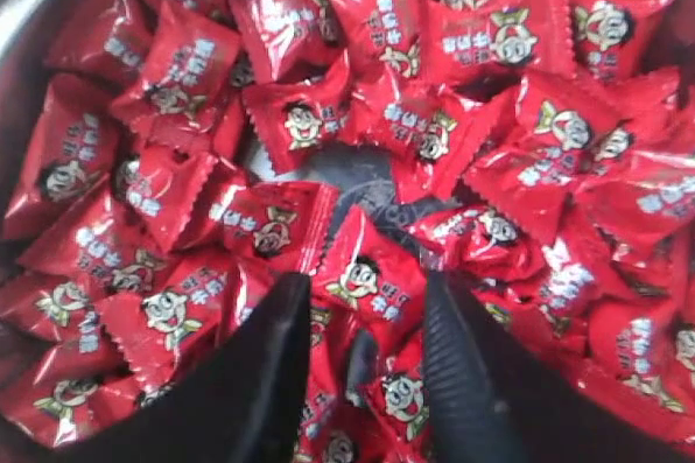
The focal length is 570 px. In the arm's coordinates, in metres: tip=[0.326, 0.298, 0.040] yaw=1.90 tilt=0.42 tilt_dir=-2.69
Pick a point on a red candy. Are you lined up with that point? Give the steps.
Red candy: at (288, 28)
Where the gripper would land: (373, 284)
Offset right in the picture ≈ -0.026 m
Offset up in the picture ≈ 0.070 m
Picture right, in the arm's axes = (cos(yaw), sin(yaw)) = (cos(1.90), sin(1.90)) = (-0.323, 0.946)
Picture up, in the arm's axes = (-sin(yaw), cos(yaw)) = (-0.946, -0.323)
Move = offset right × picture right + offset up × picture up = -0.026 × (-0.323, 0.946) + 0.070 × (-0.946, -0.323) = (-0.058, -0.047) m
Target = tip + move = (0.326, 0.298) + (-0.058, -0.047) = (0.268, 0.251) m
Distance to move = √((-0.058)² + (-0.047)²) = 0.075 m
Lined up (within 0.02 m)? 0.075 ≥ 0.02, so no
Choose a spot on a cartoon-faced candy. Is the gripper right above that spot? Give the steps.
Cartoon-faced candy: at (514, 42)
Where the gripper would land: (373, 284)
Offset right in the picture ≈ 0.037 m
Offset up in the picture ≈ 0.067 m
Picture right, in the arm's axes = (cos(yaw), sin(yaw)) = (cos(1.90), sin(1.90)) = (-0.323, 0.946)
Picture up, in the arm's axes = (-sin(yaw), cos(yaw)) = (-0.946, -0.323)
Move = offset right × picture right + offset up × picture up = 0.037 × (-0.323, 0.946) + 0.067 × (-0.946, -0.323) = (-0.075, 0.013) m
Target = tip + move = (0.326, 0.298) + (-0.075, 0.013) = (0.251, 0.311) m
Distance to move = √((-0.075)² + 0.013²) = 0.076 m
Lined up (within 0.02 m)? 0.076 ≥ 0.02, so no
